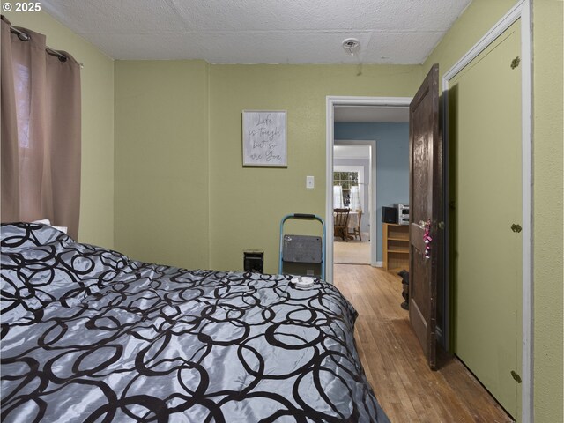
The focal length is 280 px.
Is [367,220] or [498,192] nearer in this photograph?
[498,192]

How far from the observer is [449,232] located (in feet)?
6.79

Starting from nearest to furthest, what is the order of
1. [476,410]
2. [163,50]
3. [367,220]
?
[476,410] → [163,50] → [367,220]

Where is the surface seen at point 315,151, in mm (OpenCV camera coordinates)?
(310, -552, 2588)

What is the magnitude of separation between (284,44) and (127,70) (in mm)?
1420

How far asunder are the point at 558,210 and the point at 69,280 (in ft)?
6.65

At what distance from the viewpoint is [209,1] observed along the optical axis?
1.76m

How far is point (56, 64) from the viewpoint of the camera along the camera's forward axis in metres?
1.85

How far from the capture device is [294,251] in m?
2.47

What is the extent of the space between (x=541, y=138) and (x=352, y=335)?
3.83 ft

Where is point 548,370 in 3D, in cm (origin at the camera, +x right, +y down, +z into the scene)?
(111, 66, 118)

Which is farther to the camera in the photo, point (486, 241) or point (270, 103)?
point (270, 103)

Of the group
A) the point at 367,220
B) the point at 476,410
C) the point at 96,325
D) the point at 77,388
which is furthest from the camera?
the point at 367,220

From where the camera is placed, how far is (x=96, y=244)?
2.37 metres

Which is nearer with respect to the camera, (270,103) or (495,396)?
(495,396)

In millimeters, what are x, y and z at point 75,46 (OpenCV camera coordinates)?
(-1531, -1224, 2098)

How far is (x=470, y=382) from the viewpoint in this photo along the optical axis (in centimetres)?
172

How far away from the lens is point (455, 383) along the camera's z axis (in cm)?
171

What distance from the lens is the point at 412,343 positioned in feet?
7.10

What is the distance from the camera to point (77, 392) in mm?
658

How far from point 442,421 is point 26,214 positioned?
255cm

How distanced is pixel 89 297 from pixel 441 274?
2209 mm

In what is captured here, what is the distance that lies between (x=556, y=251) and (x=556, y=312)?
0.81 ft
